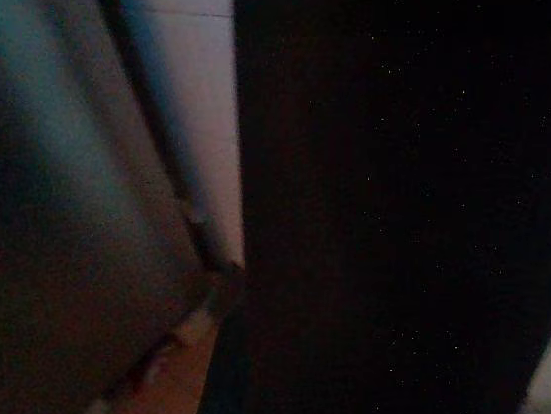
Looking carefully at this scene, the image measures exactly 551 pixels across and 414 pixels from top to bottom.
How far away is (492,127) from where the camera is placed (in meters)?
0.048

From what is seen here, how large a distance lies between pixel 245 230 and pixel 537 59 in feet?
0.140

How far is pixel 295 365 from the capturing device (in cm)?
6.3

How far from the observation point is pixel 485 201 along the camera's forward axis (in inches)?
2.02

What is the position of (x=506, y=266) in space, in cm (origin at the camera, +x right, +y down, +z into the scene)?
(3.2, 0.8, 5.4)

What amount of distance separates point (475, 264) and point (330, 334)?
0.077ft

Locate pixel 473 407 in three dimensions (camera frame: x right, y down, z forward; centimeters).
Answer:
(3.1, 3.1, 6.1)

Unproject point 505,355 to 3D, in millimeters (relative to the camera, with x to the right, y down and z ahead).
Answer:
(34, 22, 58)

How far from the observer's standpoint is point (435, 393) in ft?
0.203

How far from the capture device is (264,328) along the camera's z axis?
6.2 centimetres

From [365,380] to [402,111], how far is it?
0.041 m

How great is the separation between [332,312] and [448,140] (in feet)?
0.096

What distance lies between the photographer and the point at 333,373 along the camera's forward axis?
6.3cm

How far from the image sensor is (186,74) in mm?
742

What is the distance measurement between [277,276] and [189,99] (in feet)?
2.531

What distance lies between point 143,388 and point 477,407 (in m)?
1.007

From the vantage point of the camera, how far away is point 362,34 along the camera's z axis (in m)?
0.048

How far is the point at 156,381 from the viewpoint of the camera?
3.081ft
